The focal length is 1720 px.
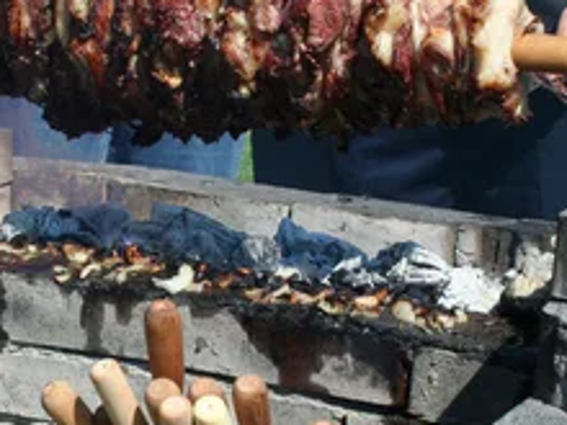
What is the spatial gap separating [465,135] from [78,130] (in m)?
2.20

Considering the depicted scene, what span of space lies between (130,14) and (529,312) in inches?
41.1

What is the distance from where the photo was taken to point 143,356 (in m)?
3.72

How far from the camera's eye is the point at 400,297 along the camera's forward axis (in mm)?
3697

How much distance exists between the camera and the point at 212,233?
4.15 m

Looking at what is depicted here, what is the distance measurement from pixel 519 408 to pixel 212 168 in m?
3.36

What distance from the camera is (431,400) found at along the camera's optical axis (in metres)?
3.46

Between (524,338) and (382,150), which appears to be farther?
(382,150)

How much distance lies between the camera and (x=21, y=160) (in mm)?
5080

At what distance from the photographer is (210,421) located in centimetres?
238

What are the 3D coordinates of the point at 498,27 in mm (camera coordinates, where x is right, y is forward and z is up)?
(418, 3376, 361)

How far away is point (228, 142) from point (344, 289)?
8.15ft

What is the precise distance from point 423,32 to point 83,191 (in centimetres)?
181

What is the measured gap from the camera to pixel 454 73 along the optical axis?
343 cm

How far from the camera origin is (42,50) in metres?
3.81

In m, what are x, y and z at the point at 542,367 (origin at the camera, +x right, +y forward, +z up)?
(0.44, 2.97, -0.26)

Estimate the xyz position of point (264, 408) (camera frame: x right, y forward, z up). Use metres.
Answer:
(-0.03, 2.43, -0.28)

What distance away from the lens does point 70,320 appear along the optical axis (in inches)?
147

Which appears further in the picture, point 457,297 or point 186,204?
point 186,204

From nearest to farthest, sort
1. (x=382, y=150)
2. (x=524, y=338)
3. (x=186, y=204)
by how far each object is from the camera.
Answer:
1. (x=524, y=338)
2. (x=186, y=204)
3. (x=382, y=150)

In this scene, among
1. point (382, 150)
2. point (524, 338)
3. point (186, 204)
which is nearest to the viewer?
point (524, 338)

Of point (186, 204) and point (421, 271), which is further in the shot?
point (186, 204)

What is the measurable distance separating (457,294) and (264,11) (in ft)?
2.42
